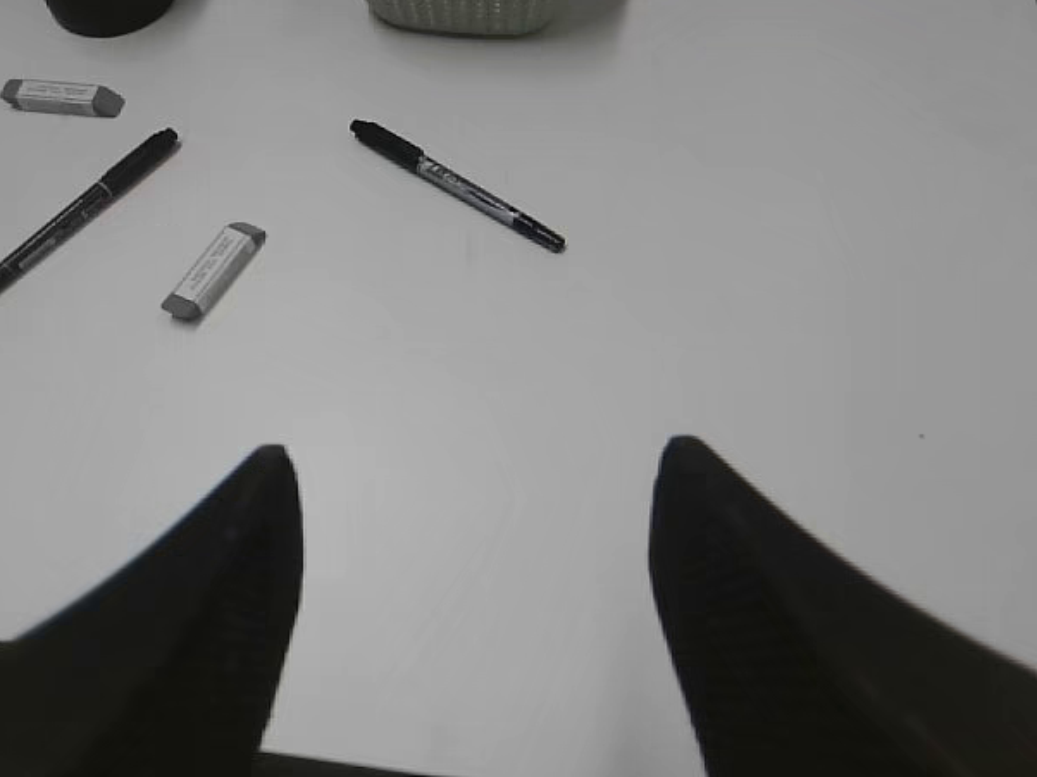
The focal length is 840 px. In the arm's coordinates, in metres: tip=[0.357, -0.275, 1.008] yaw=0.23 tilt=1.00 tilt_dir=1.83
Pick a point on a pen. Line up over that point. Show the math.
Pen: pixel (372, 135)
Spot straight below the gripper: (504, 732)
Offset right in the image ≈ -0.062 m
Offset up in the image ≈ 0.294 m
Image right, in the arm's axes = (cos(yaw), sin(yaw)) = (cos(0.23), sin(0.23)) = (0.974, 0.228)
Image up, in the arm's axes = (-sin(yaw), cos(yaw)) = (-0.228, 0.974)
Move = offset right × image right + offset up × image up = -0.062 × (0.974, 0.228) + 0.294 × (-0.228, 0.974) = (-0.127, 0.272) m
Target = tip + move = (0.357, -0.275) + (-0.127, 0.272) = (0.230, -0.003) m
Length of the move = √((-0.127)² + 0.272²) = 0.300 m
Lined up to begin with (within 0.02 m)? 0.300 ≥ 0.02, so no
